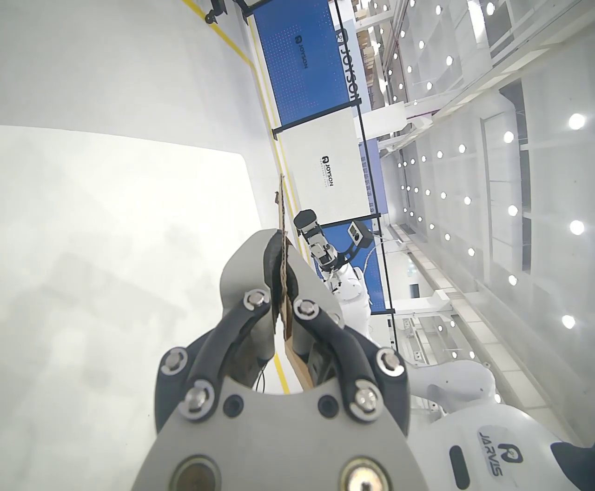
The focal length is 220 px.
What depth does the camera see the point at (x=82, y=206) at? (in m) Leave out the unit.
=> 0.3
Tell which is farther away: the point at (x=387, y=118) or the point at (x=271, y=40).
=> point at (x=387, y=118)
farther from camera: the point at (x=261, y=292) or the point at (x=441, y=295)?
=> point at (x=441, y=295)
I'm wondering how far the point at (x=271, y=40) is from the point at (x=441, y=295). (in m) Leave out the unit.
=> 6.0
Depth of the point at (x=476, y=253) from the viewer? (in m) Leave out the unit.
=> 4.6
Distance of the point at (x=466, y=252) from the lens? (in m) Leave out the unit.
=> 4.9
How far from the point at (x=387, y=118) is the point at (x=82, y=206)? (in m) Leave out the unit.
=> 5.3
